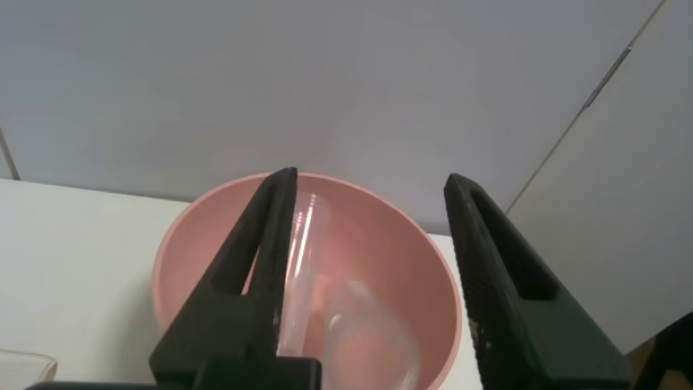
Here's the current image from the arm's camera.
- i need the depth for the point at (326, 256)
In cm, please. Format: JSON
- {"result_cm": 23.7}
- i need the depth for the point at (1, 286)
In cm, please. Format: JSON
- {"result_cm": 19.9}
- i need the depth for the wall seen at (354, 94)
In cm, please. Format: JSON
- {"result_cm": 24.5}
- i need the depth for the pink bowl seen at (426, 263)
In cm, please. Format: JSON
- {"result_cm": 21.0}
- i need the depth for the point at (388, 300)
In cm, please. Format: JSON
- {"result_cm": 22.6}
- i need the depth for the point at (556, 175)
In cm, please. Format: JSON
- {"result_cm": 32.0}
